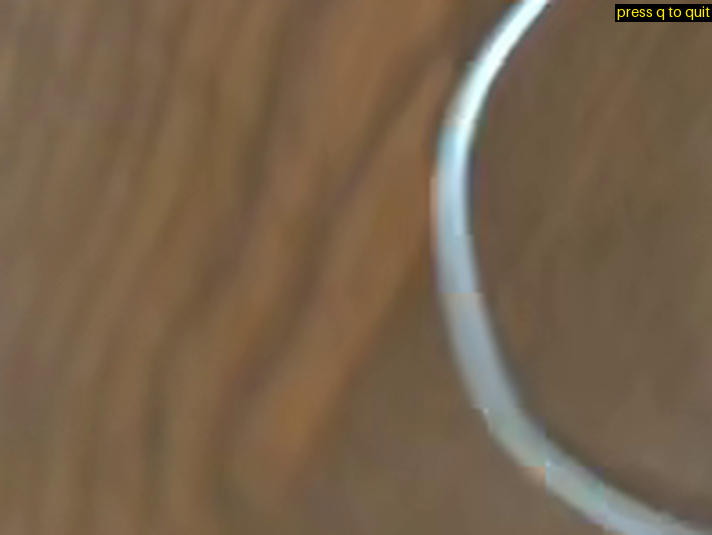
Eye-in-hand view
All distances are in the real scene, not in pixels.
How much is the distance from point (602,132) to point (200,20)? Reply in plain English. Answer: ~3.7 inches
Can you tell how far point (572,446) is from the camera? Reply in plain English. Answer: Roughly 9.5 inches.
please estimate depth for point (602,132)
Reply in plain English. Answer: I'd say 8.9 inches.
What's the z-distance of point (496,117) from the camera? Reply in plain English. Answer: I'd say 9.2 inches.
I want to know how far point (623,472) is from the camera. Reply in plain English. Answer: Approximately 9.3 inches.
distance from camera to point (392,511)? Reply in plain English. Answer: Maybe 10.5 inches.
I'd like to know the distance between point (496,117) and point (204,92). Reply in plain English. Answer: Around 2.8 inches, point to point.
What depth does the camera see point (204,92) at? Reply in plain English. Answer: It's 10.5 inches away.
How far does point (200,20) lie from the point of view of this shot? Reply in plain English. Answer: Looks like 10.4 inches.
